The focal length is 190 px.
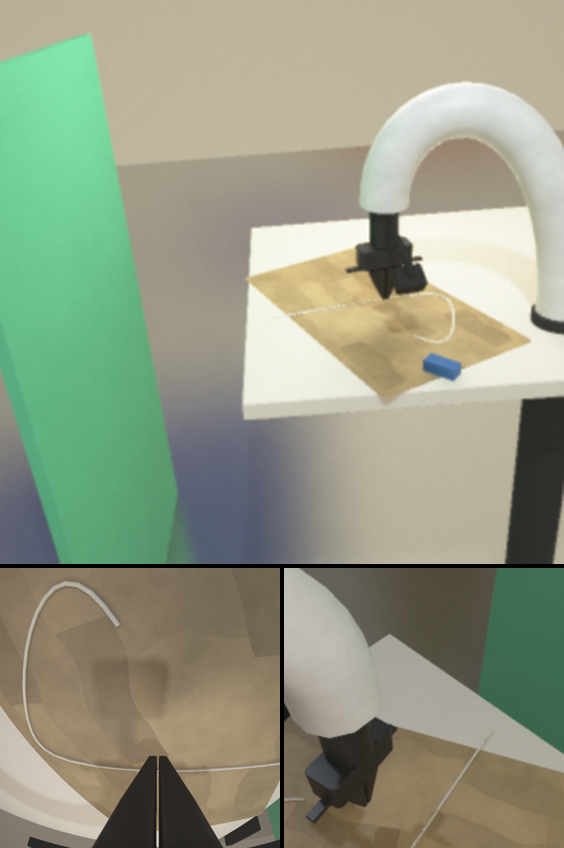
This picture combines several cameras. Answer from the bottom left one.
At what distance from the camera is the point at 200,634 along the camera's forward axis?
0.105 m

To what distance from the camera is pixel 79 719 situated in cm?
15.8

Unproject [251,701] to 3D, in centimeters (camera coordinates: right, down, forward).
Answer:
(8.6, -0.5, 13.0)

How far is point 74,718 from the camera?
0.158 m

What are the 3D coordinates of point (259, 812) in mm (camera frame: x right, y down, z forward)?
(221, 200, 273)

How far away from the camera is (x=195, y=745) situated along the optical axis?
0.165 metres

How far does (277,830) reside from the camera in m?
0.467

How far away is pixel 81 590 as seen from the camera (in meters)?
0.095

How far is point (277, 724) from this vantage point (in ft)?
0.463

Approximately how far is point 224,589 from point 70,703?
0.136m

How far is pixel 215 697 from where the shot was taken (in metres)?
0.131

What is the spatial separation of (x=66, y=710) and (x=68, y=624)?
0.238ft

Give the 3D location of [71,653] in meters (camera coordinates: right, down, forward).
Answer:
(-0.047, -0.037, 0.121)

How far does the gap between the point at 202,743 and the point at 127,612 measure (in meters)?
0.124

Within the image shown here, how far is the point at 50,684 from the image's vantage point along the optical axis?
0.139 m
